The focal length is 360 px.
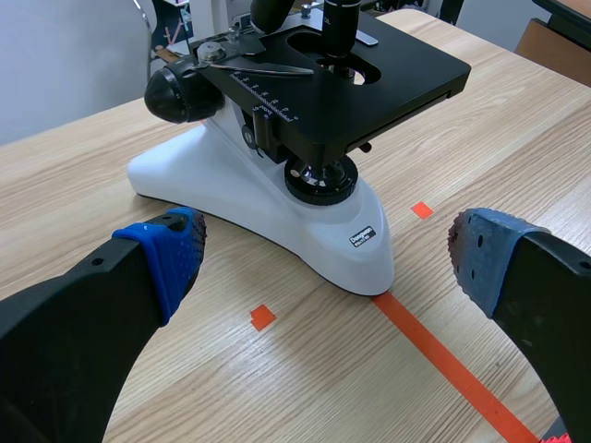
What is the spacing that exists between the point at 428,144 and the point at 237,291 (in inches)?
12.45

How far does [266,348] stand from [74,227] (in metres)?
0.242

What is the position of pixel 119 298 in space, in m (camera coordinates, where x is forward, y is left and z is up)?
(0.085, 0.042, -0.017)

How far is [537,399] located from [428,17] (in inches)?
28.79

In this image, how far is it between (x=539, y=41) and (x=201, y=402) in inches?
41.25

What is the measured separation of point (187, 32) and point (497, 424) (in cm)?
137.3

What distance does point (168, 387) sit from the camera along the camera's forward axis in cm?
28.2

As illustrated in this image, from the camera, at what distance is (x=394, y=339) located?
12.19 inches

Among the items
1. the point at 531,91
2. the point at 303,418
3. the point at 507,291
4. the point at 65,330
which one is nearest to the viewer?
the point at 65,330

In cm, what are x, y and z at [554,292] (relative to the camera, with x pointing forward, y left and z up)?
(8.2, -5.8, -1.5)

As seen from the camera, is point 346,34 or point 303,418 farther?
point 303,418

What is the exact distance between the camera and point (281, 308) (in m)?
0.325

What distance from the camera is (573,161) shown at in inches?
18.19

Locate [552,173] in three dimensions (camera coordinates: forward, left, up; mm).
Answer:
(447, -316, 68)

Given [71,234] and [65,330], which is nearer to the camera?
[65,330]

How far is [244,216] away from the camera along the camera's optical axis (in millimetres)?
348

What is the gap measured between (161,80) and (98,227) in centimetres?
17.9

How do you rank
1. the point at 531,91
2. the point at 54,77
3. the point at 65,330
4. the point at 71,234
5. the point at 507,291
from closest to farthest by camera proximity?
the point at 65,330 → the point at 507,291 → the point at 71,234 → the point at 531,91 → the point at 54,77

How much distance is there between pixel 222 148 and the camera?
1.207 ft

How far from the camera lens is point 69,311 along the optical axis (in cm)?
7.0

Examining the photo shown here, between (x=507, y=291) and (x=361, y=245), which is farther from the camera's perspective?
(x=361, y=245)

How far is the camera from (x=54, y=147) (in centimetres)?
45.5

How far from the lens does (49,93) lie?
46.53 inches
